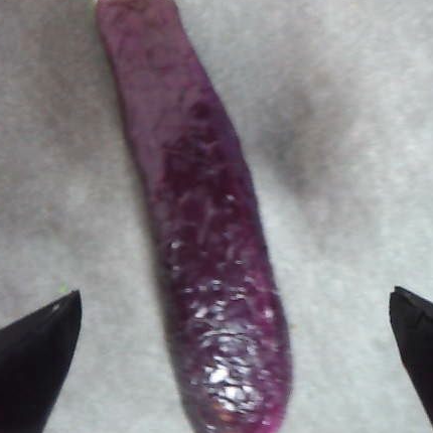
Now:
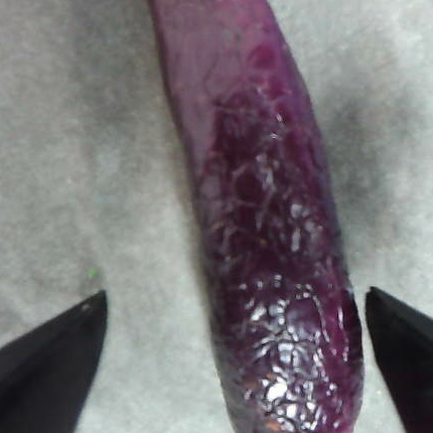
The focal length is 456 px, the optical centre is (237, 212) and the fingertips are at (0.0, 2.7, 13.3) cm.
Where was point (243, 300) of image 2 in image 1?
[189, 301]
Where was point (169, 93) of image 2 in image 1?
[128, 137]
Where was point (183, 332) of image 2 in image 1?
[143, 340]
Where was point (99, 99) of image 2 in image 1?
[69, 142]
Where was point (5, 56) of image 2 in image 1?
out of view
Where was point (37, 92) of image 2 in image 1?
[18, 137]
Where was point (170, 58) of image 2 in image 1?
[128, 111]
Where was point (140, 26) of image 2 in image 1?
[104, 85]
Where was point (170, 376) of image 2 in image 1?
[132, 379]
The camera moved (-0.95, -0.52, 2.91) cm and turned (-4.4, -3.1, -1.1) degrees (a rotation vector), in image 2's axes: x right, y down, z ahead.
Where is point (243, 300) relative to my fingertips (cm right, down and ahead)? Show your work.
Match in image 1: (189, 301)
Lens distortion: small
With the camera's turn undone = (189, 301) rotated by (4.4, 3.1, 1.1) degrees = (213, 264)
Parallax in y = 264 - 300 = -36 px
Pixels from centre = 264 - 212 = 52 px
Depth = (focal length * move down - pixels from centre * move ahead) / parallax = (456 * (-0.52) - 52 * 2.91) / (-36) = (-237.12 - 151.32) / (-36) = -388.44 / (-36) = 10.8 cm
Right of the camera = (x - centre x) * depth / focal length = (243 - 237) * 10.8 / 456 = 0.1 cm
Down from the camera = (y - centre y) * depth / focal length = (300 - 212) * 10.8 / 456 = 2.1 cm
Offset = (right, down, depth) - fingertips = (0.1, 2.1, 10.8) - (0.0, 2.7, 13.3) = (0.1, -0.6, -2.5) cm
Between the fingers? maybe
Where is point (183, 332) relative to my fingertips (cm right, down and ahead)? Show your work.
Match in image 1: (143, 340)
Lens distortion: small
With the camera's turn undone = (143, 340) rotated by (4.4, 3.1, 1.1) degrees = (168, 300)
Parallax in y = 300 - 332 = -32 px
Pixels from centre = 300 - 212 = 88 px
Depth = (focal length * move down - pixels from centre * move ahead) / parallax = (456 * (-0.52) - 88 * 2.91) / (-32) = (-237.12 - 256.08) / (-32) = -493.2 / (-32) = 15.4 cm
Right of the camera = (x - centre x) * depth / focal length = (183 - 237) * 15.4 / 456 = -1.8 cm
Down from the camera = (y - centre y) * depth / focal length = (332 - 212) * 15.4 / 456 = 4.1 cm
Offset = (right, down, depth) - fingertips = (-1.8, 4.1, 15.4) - (0.0, 2.7, 13.3) = (-1.8, 1.4, 2.1) cm
Between the fingers? no
